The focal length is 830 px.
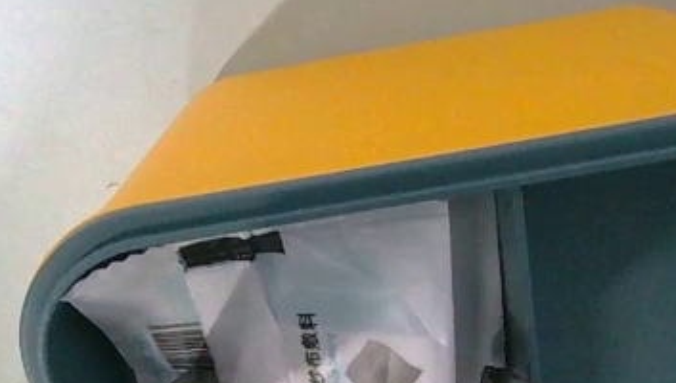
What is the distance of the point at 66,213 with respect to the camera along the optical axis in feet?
0.830

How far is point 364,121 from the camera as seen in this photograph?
153 millimetres

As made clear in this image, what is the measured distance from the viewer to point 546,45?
19.6 cm

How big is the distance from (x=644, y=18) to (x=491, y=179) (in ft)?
0.395

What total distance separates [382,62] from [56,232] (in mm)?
115

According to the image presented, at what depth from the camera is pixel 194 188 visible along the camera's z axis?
0.421 feet

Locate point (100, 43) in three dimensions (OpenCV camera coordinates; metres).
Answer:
(-0.066, -0.041, 0.237)

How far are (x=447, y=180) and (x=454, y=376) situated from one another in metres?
0.046

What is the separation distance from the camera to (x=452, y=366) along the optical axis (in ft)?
0.476

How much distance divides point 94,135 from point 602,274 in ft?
0.517

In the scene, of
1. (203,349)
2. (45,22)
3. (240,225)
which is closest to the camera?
(240,225)

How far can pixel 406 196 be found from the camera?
121 mm

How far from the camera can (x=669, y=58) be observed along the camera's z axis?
0.160m

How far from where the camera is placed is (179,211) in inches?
4.84

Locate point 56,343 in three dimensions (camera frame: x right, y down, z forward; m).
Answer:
(-0.044, 0.024, 0.127)

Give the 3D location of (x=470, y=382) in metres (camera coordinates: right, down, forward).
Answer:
(0.025, 0.036, 0.151)

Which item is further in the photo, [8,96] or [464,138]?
[8,96]

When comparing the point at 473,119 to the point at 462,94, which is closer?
the point at 473,119

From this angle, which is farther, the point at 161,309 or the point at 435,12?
the point at 435,12

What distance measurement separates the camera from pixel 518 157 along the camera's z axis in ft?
0.390

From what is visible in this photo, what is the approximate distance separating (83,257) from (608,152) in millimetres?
79

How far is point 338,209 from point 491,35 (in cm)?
12.3

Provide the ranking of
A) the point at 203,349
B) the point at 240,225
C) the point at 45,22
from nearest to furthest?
the point at 240,225, the point at 203,349, the point at 45,22
